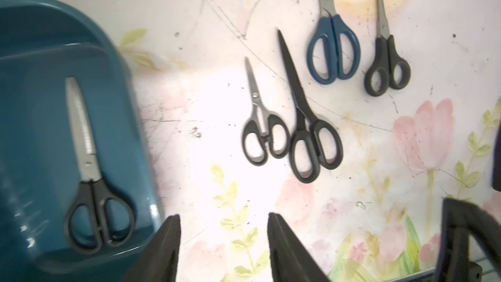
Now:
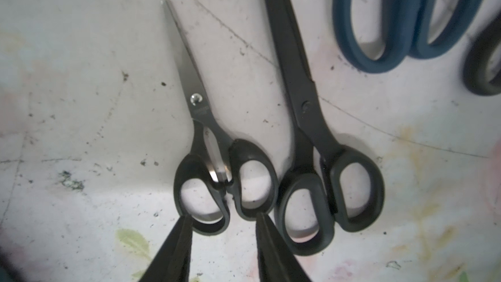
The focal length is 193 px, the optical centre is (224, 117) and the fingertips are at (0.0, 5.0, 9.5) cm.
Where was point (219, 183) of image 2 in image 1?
[263, 136]
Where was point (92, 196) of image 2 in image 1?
[203, 142]
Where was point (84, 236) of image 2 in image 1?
[195, 166]
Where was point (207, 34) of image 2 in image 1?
[260, 69]
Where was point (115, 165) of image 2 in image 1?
[217, 125]
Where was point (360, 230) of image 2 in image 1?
[334, 170]
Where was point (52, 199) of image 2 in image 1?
[186, 142]
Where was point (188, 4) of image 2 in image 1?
[254, 58]
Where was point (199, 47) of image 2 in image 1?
[256, 74]
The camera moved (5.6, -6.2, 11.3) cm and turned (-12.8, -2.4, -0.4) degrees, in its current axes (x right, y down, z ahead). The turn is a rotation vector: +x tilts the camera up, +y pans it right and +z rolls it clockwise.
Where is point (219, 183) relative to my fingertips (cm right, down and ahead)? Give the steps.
In image 1: (263, 136)
Lens distortion: small
With the camera's turn undone = (263, 136) rotated by (12.8, 2.4, 0.4) degrees = (272, 93)
Disparity in y = 93 - 183 = -90 px
Pixels from centre = 93 - 117 = -24 px
Depth = (focal length × move down - pixels from centre × move ahead) / disparity = (193 × (-6.2) - (-24) × 11.3) / (-90) = (-1196.6 - (-271.2)) / (-90) = -925.4 / (-90) = 10.3 cm
Right of the camera ≈ -0.3 cm
Down from the camera ≈ 3.3 cm
From the fingertips = (right, down, depth) - fingertips = (-0.3, 3.3, 10.3) - (0.0, 5.0, 9.5) = (-0.3, -1.7, 0.8) cm
Would the fingertips close on that exact spot? maybe
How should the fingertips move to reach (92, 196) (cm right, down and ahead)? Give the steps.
In image 1: (203, 142)
Lens distortion: small
With the camera's turn undone = (203, 142) rotated by (12.8, 2.4, 0.4) degrees = (211, 99)
Disparity in x = 211 - 92 = 119 px
Pixels from centre = 211 - 224 = -13 px
Depth = (focal length × move right - pixels from centre × move ahead) / disparity = (193 × 5.6 - (-13) × 11.3) / 119 = (1080.8 - (-146.9)) / 119 = 1227.7 / 119 = 10.3 cm
Right of the camera ≈ -7.1 cm
Down from the camera ≈ 4.0 cm
From the fingertips = (right, down, depth) - fingertips = (-7.1, 4.0, 10.3) - (0.0, 5.0, 9.5) = (-7.1, -1.0, 0.8) cm
Would the fingertips close on that exact spot? no
